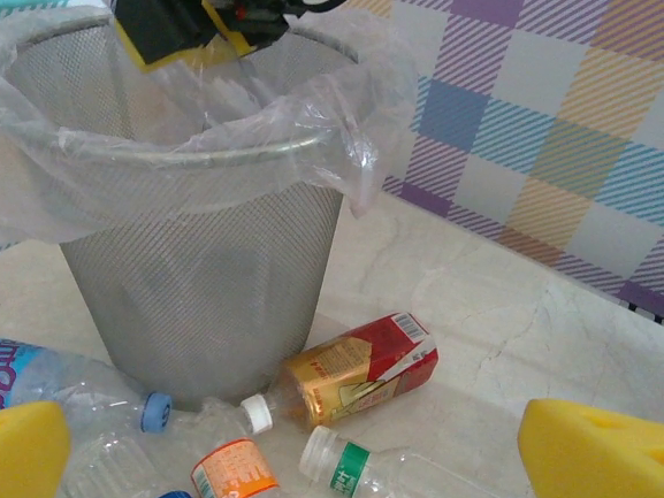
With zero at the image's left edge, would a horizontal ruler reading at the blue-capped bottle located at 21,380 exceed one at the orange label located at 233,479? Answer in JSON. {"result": "no"}
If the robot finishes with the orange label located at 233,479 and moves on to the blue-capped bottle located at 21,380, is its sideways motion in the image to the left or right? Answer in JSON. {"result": "left"}
